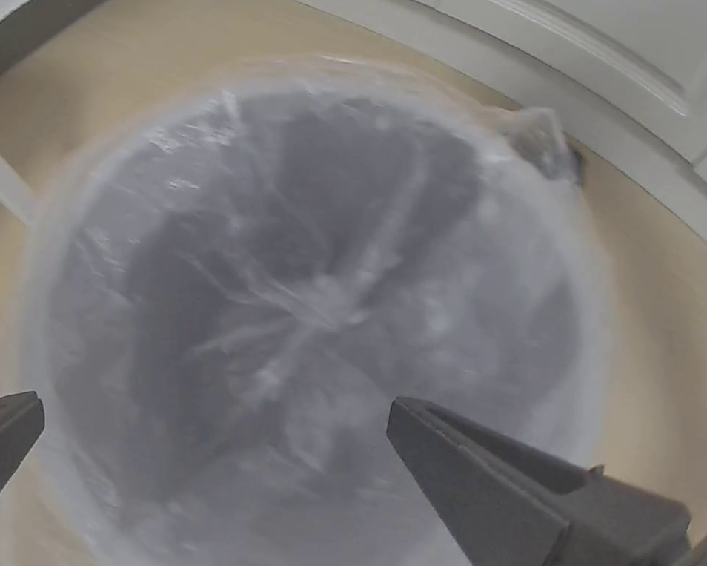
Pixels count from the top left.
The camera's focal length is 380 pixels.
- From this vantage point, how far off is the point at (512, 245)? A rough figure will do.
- 0.18m.
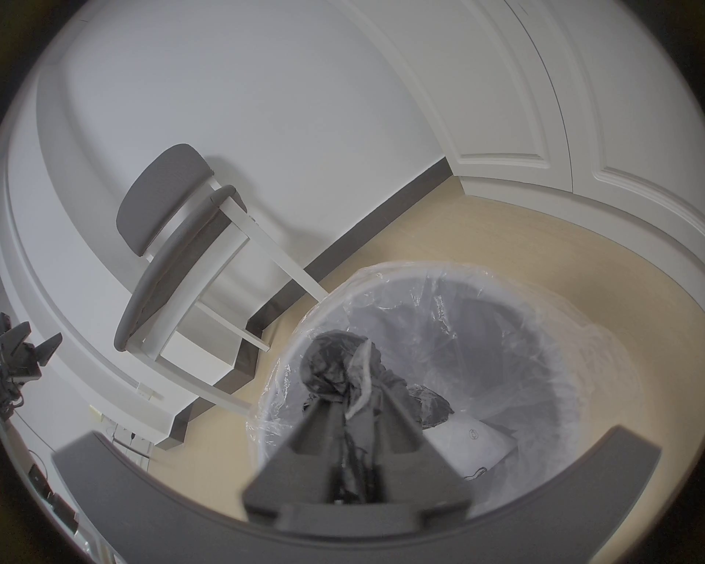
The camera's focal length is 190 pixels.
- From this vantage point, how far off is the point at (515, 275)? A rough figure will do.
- 0.32m.
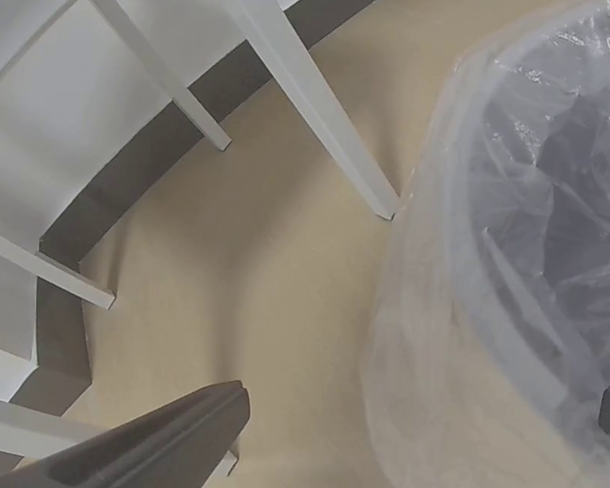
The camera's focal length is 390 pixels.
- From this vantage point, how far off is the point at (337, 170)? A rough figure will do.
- 0.52m.
